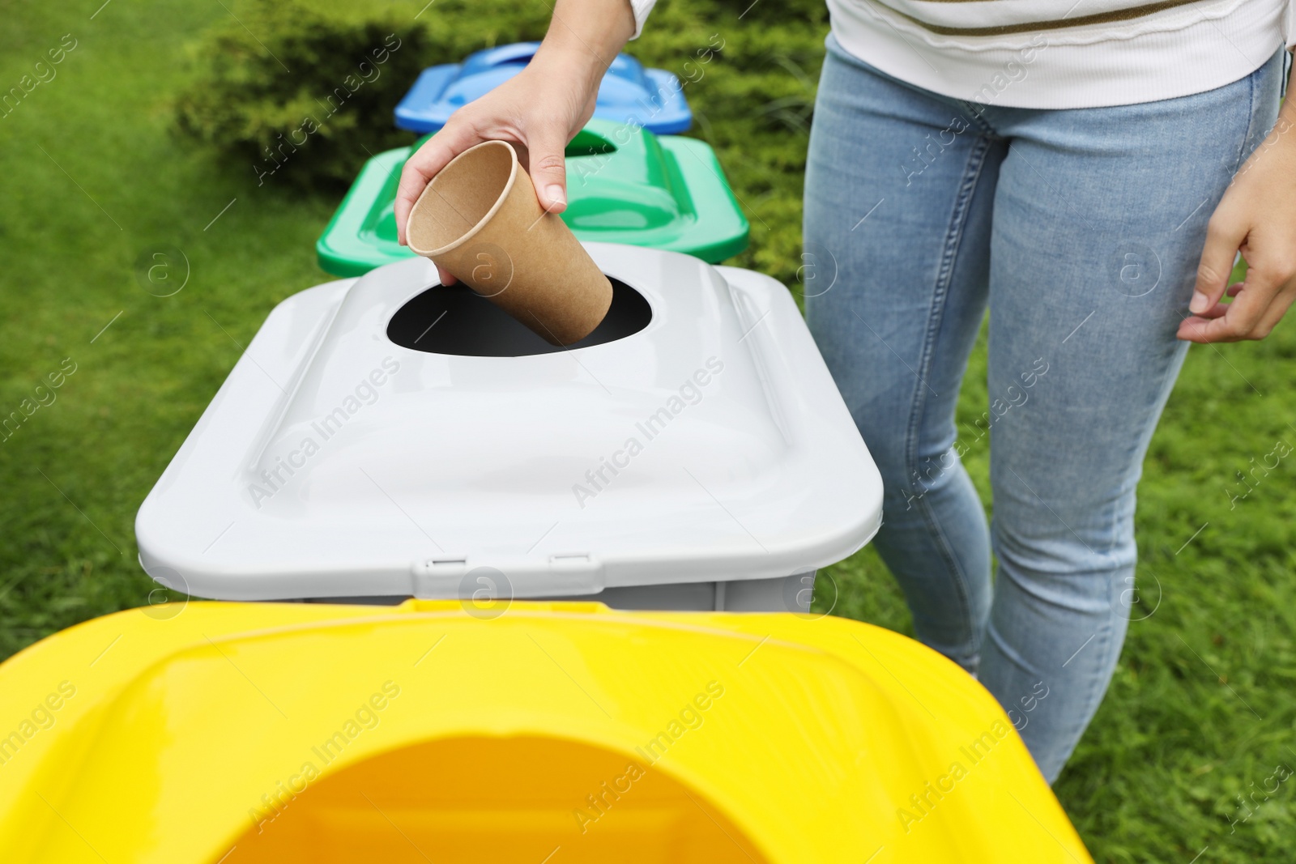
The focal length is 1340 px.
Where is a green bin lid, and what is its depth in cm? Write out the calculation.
Pixel: (599, 198)
Endpoints: (330, 222), (731, 190)
Size in the image = sqrt((731 - 330)**2 + (222 - 190)**2) = 402 px
Actual size ~ 35.8 cm
Distance from the camera = focal length * actual size / size in the image = 1340 * 35.8 / 402 = 119.3 cm
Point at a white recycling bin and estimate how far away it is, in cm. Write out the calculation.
Pixel: (520, 451)
Endpoints: (162, 477), (857, 436)
Size in the image = sqrt((857 - 162)**2 + (477 - 436)**2) = 696 px
Actual size ~ 41.4 cm
Distance from the camera = focal length * actual size / size in the image = 1340 * 41.4 / 696 = 79.7 cm
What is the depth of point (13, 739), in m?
0.671
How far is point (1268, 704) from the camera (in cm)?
145.6
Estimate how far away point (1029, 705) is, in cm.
105.4
